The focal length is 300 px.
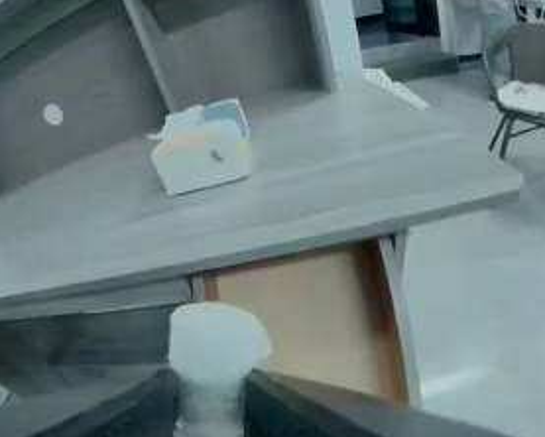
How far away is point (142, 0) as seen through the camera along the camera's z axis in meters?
0.38

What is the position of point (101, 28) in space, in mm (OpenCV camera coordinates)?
(-301, -363, 441)

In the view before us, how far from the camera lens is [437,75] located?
2735 mm

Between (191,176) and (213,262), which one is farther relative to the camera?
(191,176)

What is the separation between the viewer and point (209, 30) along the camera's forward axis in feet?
1.57

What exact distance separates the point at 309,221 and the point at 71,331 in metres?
0.81

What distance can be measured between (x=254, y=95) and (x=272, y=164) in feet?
1.03

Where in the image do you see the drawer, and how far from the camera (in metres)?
(309, 315), 0.313 metres

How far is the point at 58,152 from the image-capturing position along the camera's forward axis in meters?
0.57

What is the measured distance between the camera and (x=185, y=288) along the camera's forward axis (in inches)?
11.03

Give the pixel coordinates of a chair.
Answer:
(544, 105)

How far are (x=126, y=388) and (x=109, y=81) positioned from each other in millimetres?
598

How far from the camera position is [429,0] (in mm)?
2555

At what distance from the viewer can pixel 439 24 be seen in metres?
2.63

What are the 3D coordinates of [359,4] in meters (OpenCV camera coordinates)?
(1.107, -2.492, 3.146)

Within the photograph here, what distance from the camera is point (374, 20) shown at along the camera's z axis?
3269 millimetres

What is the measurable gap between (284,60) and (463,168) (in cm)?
40.6

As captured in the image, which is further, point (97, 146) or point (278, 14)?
point (97, 146)

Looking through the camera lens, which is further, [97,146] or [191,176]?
[97,146]
